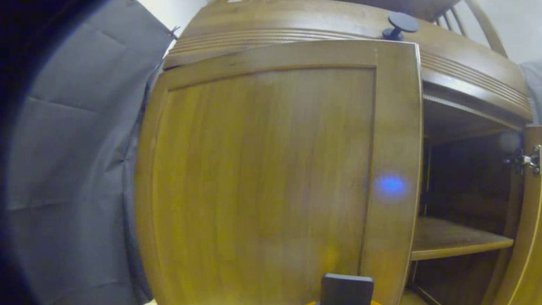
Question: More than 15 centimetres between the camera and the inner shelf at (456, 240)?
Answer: Yes

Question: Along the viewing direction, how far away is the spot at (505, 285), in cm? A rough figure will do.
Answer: 15 centimetres

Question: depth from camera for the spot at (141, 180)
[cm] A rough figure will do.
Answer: 23 centimetres

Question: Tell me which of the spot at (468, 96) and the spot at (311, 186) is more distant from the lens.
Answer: The spot at (468, 96)

